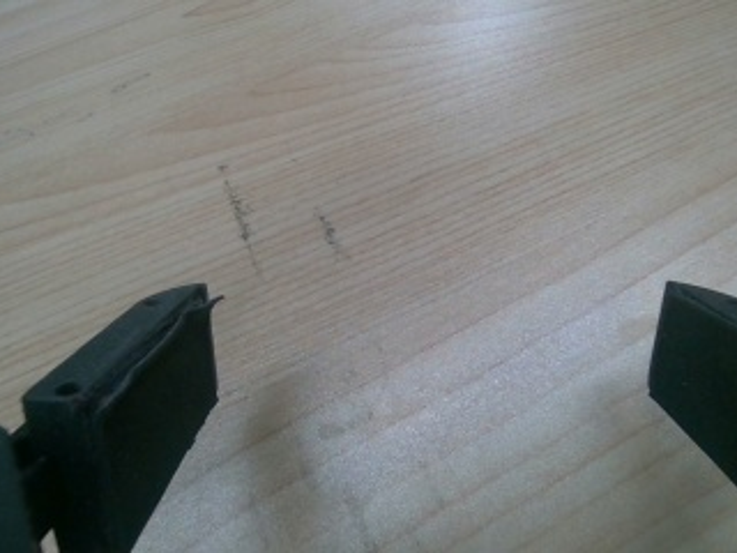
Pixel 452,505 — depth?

10.1 centimetres

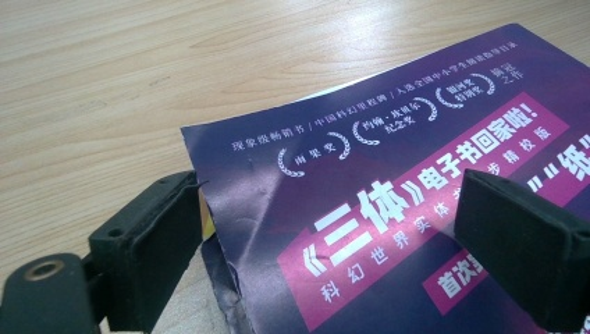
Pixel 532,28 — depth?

21.1 centimetres

